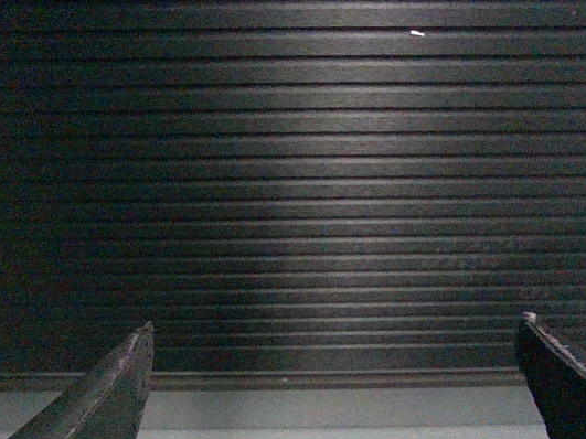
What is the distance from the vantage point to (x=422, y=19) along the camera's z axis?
37.0 cm

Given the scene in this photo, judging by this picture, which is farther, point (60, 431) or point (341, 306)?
point (341, 306)

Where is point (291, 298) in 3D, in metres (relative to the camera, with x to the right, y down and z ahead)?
(-0.001, 0.089, 0.497)

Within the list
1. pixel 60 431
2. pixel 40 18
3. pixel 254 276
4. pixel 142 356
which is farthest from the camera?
pixel 254 276

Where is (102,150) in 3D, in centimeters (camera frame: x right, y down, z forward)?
(-17.6, -6.4, 40.9)

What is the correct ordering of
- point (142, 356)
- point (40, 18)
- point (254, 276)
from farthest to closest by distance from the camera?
point (254, 276) → point (40, 18) → point (142, 356)

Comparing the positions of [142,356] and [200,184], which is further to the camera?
[200,184]

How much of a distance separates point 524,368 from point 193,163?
14.45 inches

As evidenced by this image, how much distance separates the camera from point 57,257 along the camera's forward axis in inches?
18.10

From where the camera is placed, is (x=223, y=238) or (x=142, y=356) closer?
(x=142, y=356)

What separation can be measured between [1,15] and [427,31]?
1.140 ft

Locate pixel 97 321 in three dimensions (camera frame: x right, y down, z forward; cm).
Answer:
(-22.4, 11.7, 49.8)

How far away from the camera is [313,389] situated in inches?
22.23

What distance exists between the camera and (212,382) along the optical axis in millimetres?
552

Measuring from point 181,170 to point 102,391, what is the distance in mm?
361

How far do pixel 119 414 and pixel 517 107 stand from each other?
1.372ft

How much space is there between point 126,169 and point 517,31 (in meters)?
0.362

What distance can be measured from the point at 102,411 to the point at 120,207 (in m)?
0.391

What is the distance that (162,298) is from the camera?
19.28 inches

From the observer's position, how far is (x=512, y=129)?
41.0cm

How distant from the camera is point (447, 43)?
0.378 metres

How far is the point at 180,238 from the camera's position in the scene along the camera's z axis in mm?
457

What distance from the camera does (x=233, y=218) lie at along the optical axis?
0.450m
